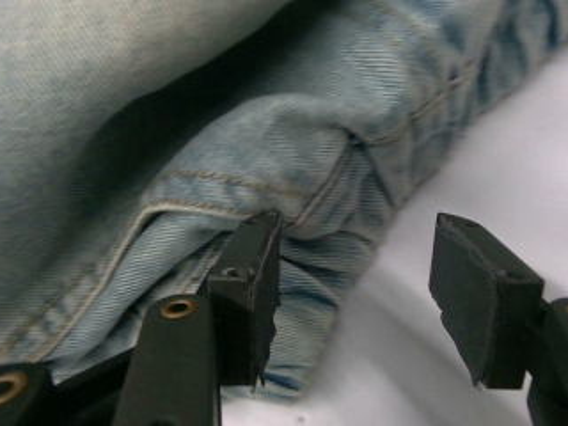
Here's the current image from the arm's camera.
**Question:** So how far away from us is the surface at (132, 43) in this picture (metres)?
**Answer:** 0.106

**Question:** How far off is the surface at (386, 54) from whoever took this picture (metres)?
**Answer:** 0.115

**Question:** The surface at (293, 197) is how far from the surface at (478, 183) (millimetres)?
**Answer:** 78

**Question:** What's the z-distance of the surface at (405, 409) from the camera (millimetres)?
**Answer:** 108

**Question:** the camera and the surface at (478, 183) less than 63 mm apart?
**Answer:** No

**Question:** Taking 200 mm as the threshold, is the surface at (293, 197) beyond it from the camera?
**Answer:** No

